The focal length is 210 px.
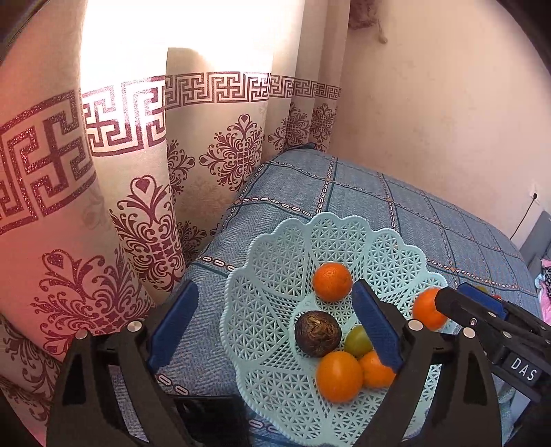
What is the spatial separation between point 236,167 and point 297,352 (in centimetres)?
28.8

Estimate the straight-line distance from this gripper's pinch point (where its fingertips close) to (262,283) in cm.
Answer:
5.0

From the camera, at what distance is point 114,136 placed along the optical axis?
0.100m

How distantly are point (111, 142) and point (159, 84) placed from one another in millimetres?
50

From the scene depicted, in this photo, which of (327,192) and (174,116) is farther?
(327,192)

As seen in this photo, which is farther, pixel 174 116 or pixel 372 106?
pixel 372 106

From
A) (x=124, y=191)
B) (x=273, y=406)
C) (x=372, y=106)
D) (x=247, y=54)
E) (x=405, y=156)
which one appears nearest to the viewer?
(x=273, y=406)

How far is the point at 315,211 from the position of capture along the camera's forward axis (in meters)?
0.302

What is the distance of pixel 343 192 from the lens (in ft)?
1.169

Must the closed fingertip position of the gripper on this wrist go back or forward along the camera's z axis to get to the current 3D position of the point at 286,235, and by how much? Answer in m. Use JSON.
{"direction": "forward", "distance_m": 0.068}

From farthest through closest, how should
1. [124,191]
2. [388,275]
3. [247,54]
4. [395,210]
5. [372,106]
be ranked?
[372,106] > [395,210] > [247,54] > [388,275] > [124,191]

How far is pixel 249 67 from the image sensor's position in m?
0.247

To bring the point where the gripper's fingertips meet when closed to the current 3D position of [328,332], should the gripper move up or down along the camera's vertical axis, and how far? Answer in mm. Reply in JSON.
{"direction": "down", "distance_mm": 50}

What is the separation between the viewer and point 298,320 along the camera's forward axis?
0.534ft

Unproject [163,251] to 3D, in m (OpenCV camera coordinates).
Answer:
(-0.100, 0.024, 0.176)

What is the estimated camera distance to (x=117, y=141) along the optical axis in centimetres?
10.3

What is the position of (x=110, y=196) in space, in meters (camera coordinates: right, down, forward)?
(-0.119, -0.022, 0.121)

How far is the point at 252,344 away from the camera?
136mm

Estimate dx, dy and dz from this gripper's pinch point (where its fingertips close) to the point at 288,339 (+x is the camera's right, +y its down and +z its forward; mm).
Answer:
(13, 64, 34)

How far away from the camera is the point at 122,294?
0.377ft

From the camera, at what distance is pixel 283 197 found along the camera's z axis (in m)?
0.316

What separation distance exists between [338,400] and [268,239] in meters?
0.146

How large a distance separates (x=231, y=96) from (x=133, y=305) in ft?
0.939

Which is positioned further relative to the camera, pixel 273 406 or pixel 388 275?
pixel 388 275

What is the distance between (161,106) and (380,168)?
3.722 ft

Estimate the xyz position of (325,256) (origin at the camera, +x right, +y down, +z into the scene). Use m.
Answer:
(0.056, 0.033, 0.219)

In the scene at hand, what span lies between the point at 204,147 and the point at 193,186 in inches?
2.77
